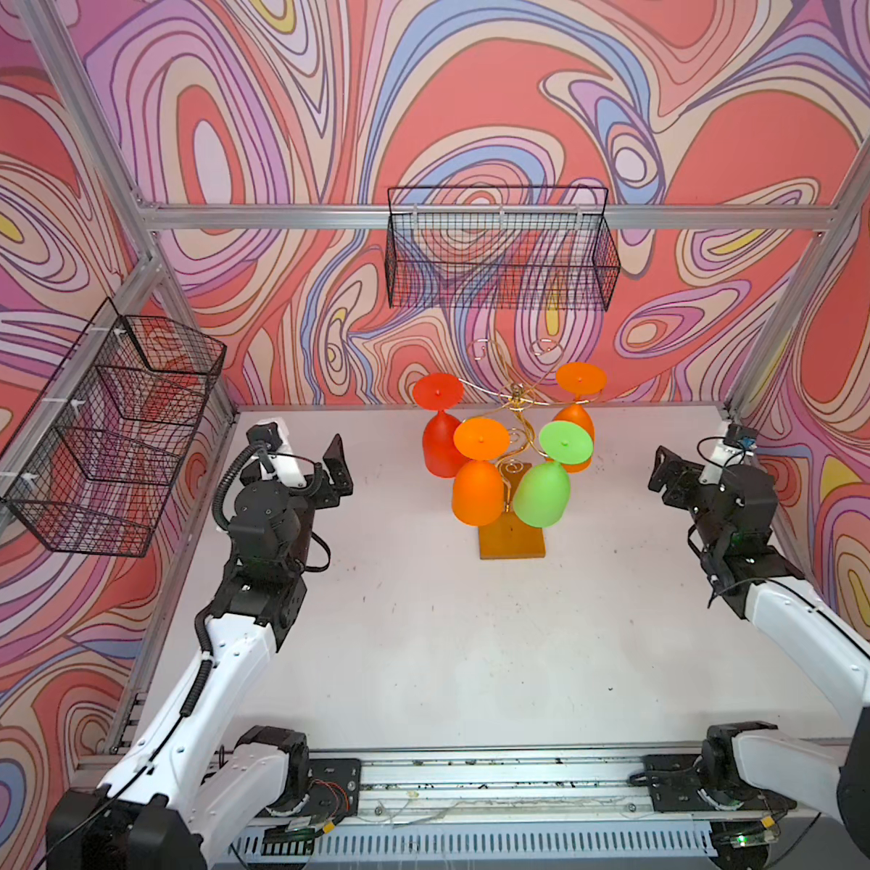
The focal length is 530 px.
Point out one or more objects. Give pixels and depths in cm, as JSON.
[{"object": "green wine glass", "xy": [541, 491], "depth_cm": 80.4}, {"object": "gold wire glass rack", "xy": [507, 539], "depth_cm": 100.1}, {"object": "red wine glass", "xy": [441, 391], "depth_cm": 78.7}]
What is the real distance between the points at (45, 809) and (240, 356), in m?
0.83
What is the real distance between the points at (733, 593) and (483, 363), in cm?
73.8
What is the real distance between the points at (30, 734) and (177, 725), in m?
0.42
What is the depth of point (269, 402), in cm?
126.4
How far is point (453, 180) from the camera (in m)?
0.91
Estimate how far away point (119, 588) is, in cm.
85.5
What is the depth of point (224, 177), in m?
0.89
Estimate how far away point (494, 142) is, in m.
0.87
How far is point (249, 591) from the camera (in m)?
0.57
